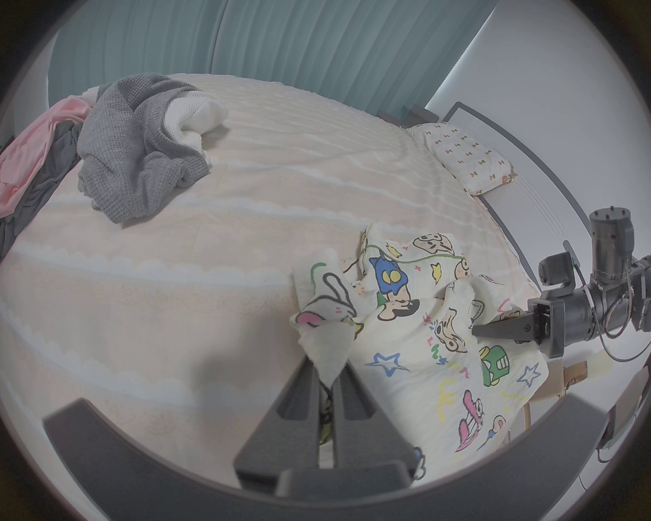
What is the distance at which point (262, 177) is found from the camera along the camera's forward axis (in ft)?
0.613

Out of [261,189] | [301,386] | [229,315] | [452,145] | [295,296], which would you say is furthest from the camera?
[452,145]

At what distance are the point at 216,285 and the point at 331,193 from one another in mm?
169

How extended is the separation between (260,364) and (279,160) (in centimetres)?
23.6

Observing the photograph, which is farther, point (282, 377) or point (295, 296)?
point (295, 296)

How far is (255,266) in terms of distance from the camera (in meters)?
0.130

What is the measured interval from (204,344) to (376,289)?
12.1cm

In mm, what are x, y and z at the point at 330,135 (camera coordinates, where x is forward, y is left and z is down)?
(348, -14, -284)

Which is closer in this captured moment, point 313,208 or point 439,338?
point 439,338

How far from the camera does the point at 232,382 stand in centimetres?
8.3

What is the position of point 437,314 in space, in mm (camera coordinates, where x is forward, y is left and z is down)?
(126, -93, 45)

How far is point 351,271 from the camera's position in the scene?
0.504 feet

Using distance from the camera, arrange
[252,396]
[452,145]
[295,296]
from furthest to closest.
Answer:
[452,145], [295,296], [252,396]

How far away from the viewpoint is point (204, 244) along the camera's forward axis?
12.3cm

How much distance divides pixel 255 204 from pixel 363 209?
133 millimetres

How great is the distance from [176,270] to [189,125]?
0.515 ft

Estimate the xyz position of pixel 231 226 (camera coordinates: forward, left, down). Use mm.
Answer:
(140, 80, -30)

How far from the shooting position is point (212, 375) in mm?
81

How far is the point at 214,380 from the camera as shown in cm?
8.0

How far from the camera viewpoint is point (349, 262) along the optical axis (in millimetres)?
162

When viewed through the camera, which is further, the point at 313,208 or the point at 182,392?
the point at 313,208

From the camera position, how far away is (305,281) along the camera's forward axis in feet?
0.318

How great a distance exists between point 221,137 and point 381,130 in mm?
707
